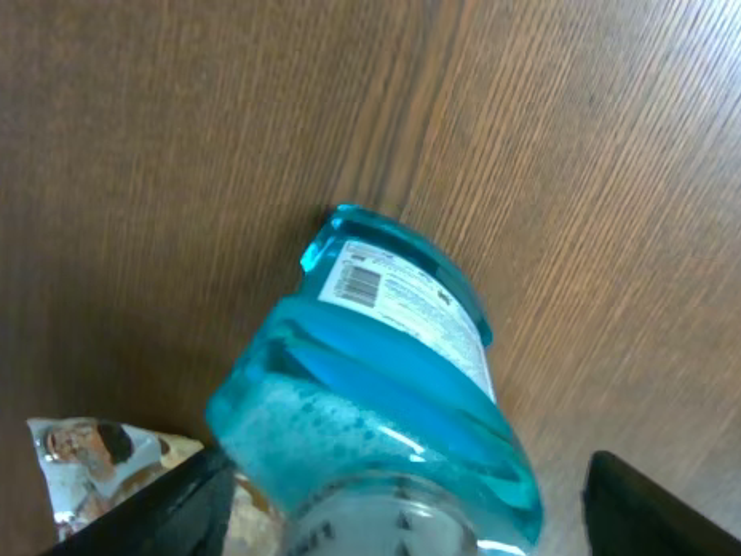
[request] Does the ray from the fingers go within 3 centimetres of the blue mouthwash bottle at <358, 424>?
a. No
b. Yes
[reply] b. Yes
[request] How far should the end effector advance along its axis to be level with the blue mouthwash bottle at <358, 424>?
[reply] 0.005 metres
